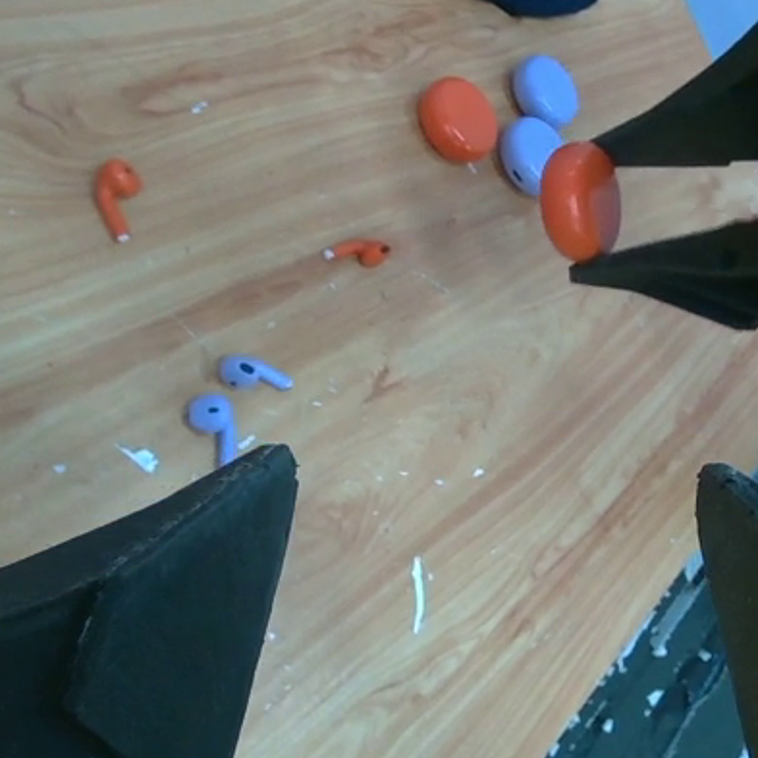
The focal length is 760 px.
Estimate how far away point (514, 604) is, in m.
0.39
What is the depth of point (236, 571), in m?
0.12
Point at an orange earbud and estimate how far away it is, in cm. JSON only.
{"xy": [118, 182], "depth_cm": 29.3}
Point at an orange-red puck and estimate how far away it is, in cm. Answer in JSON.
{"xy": [581, 199], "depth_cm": 29.8}
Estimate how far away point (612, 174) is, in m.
0.32
